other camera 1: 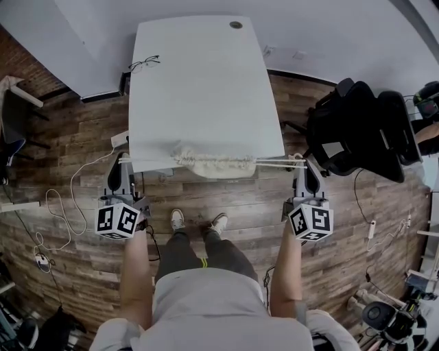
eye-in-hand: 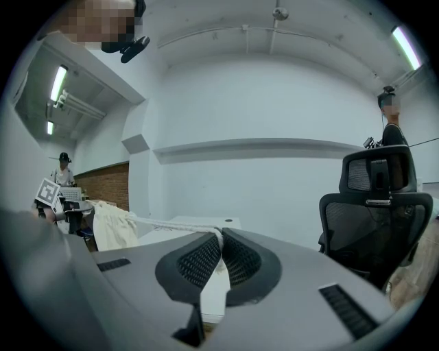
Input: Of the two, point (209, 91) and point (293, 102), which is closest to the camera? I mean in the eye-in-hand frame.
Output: point (293, 102)
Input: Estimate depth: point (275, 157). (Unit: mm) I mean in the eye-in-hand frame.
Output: 1005 mm
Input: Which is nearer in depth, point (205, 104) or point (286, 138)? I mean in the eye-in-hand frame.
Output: point (286, 138)
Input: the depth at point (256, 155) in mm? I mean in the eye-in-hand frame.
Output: 1038 mm
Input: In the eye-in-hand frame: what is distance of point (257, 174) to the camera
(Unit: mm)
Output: 1027 mm
